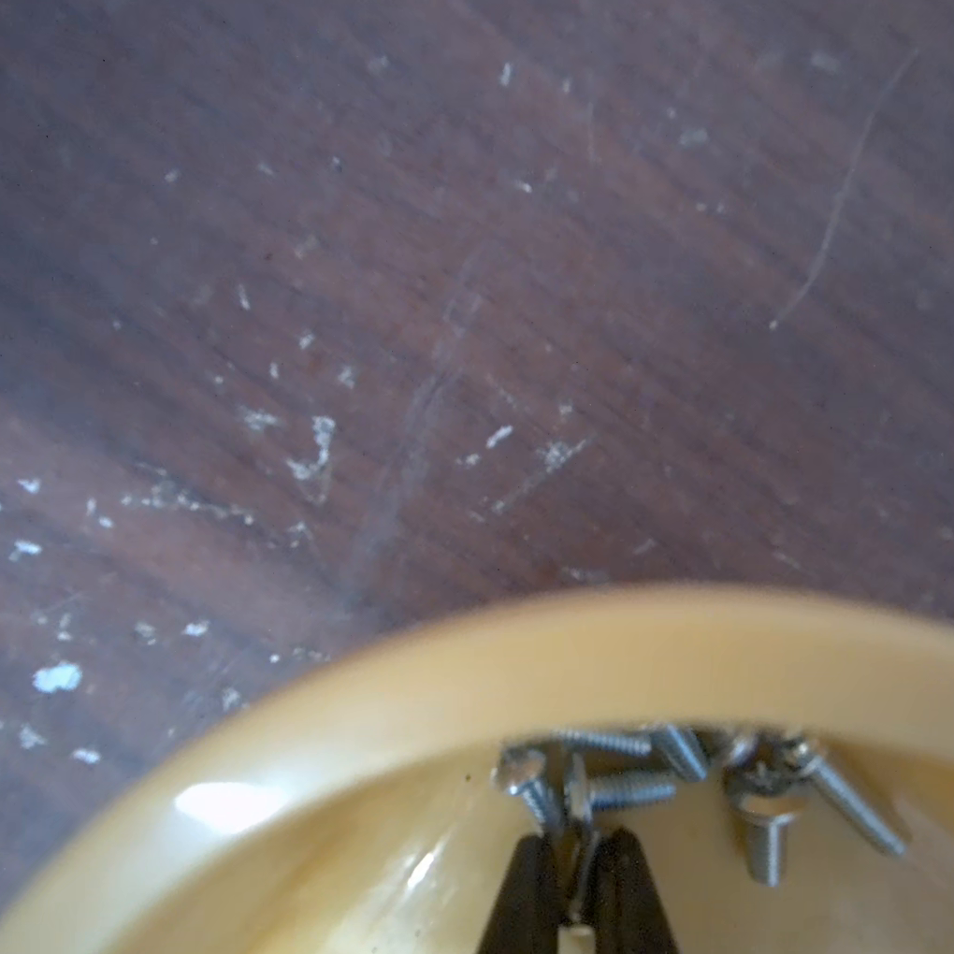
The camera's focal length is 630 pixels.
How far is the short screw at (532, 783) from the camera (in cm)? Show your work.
Real span ≈ 1.3 cm
Edge pixels: (502, 752), (562, 813)
Span in the image = √((562 - 502)² + (813 - 752)²) = 86 px
Distance from the camera = focal length · real span / span in the image = 630 · 1.3 / 86 = 9.5 cm
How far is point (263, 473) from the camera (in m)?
0.10
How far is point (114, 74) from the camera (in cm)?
9.5
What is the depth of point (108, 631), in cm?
10.0
